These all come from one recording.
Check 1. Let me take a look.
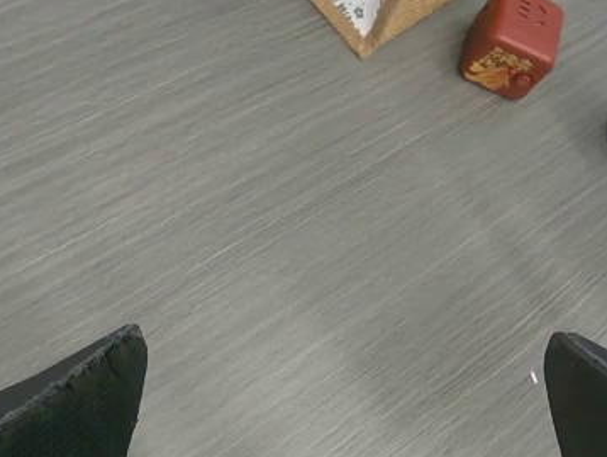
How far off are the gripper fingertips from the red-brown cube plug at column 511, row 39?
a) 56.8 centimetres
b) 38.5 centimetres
b)
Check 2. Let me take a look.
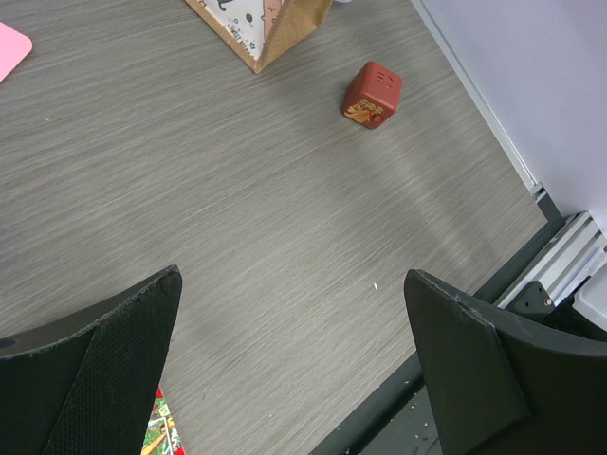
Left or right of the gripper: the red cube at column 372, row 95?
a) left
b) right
b)
